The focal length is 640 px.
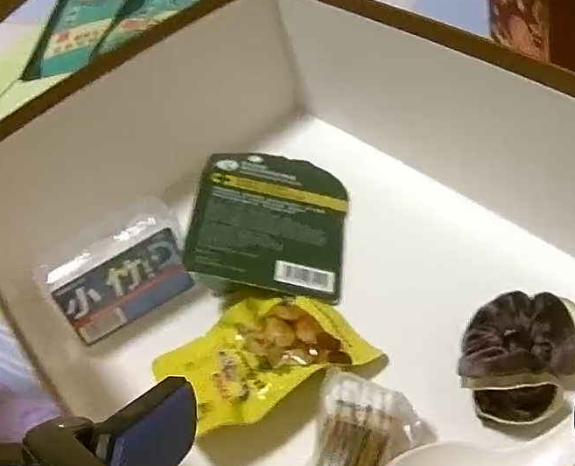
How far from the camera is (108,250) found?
0.340 meters

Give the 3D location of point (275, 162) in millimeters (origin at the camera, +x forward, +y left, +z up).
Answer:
(416, 8, 45)

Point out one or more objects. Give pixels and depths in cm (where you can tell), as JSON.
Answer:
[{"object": "dark dried fruit", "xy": [520, 343], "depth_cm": 26.7}, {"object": "yellow snack pouch", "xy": [266, 351], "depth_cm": 31.8}, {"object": "dark green card pack", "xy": [266, 229], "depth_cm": 36.9}, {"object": "cotton swab pack", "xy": [354, 448], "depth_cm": 26.2}, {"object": "clear toothpick case", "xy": [117, 290]}]

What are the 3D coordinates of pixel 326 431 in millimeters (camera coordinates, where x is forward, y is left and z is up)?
(269, -15, -84)

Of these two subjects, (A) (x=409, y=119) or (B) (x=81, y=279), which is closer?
(B) (x=81, y=279)

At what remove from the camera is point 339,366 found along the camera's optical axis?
12.25 inches

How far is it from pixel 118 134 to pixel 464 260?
0.728 ft

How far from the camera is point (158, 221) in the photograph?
1.148 feet

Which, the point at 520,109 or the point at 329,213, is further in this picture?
the point at 329,213

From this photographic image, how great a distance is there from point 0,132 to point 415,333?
0.833ft

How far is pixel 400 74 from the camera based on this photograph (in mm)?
359

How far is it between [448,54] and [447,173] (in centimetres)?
8.7

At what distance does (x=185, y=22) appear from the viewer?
391 millimetres

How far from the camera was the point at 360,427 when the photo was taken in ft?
0.873

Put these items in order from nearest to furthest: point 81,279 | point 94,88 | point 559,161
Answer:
1. point 559,161
2. point 81,279
3. point 94,88

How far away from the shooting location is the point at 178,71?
1.329 ft

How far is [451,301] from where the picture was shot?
13.18 inches

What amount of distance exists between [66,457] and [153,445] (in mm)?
29
